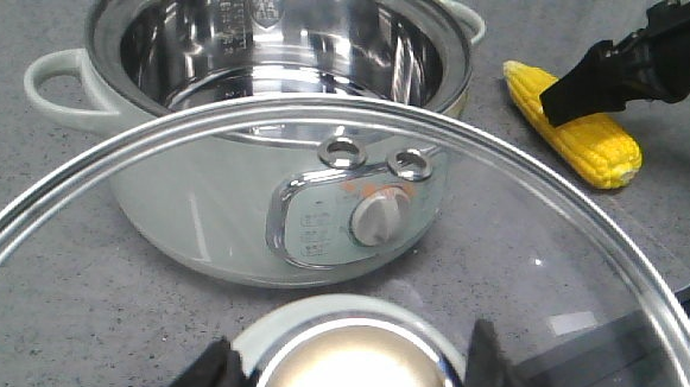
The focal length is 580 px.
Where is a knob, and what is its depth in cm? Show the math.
Position in the image: (380, 216)
Endpoints: (355, 236), (407, 197)
Apparent size = sqrt((407 - 355)^2 + (236 - 197)^2) = 65 px
True size ≈ 3.8 cm
Depth = focal length * true size / apparent size = 580 * 3.8 / 65 = 33.9 cm
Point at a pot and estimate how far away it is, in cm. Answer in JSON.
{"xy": [156, 58], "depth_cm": 41.5}
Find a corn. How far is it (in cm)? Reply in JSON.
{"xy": [605, 154], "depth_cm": 49.3}
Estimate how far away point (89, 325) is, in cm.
36.8
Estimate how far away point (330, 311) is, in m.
0.12
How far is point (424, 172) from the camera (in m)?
0.34
